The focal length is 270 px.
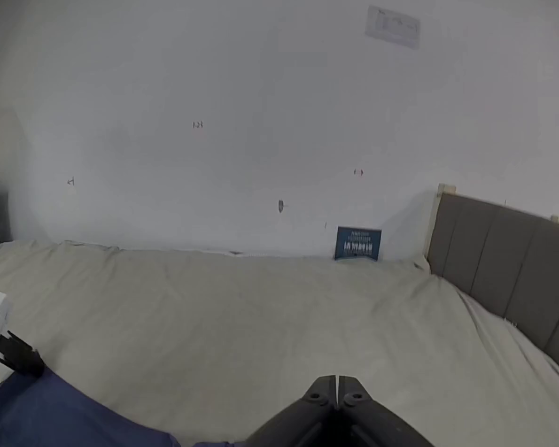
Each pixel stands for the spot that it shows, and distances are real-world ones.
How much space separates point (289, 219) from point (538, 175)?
1.258 metres

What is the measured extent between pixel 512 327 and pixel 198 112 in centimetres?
116.0

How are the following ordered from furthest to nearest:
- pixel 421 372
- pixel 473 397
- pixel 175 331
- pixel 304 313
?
1. pixel 304 313
2. pixel 175 331
3. pixel 421 372
4. pixel 473 397

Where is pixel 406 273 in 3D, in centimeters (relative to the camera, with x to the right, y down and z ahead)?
(41.5, 16.2, 79.5)

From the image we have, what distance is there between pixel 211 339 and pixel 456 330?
509 mm

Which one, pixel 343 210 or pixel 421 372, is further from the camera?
pixel 343 210

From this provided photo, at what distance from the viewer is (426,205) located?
959mm

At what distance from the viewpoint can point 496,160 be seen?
2.936 ft

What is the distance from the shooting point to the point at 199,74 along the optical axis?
0.907 meters

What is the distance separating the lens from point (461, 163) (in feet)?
3.002

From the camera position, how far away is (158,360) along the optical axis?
15.25 inches

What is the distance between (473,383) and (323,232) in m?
0.756

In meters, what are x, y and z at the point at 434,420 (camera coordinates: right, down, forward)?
(0.200, 0.269, 0.249)

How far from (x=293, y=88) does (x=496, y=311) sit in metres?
0.952

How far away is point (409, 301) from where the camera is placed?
59.7cm

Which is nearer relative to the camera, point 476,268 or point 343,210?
point 476,268

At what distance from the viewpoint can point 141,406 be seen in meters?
0.290

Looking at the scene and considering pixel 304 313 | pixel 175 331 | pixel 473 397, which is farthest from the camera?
pixel 304 313

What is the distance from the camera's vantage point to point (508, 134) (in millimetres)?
865

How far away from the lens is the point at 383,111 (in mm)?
901

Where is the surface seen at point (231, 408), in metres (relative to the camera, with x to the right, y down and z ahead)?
(-0.079, 0.244, 0.304)

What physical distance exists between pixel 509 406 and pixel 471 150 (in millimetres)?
1015

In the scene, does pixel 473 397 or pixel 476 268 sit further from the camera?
pixel 476 268
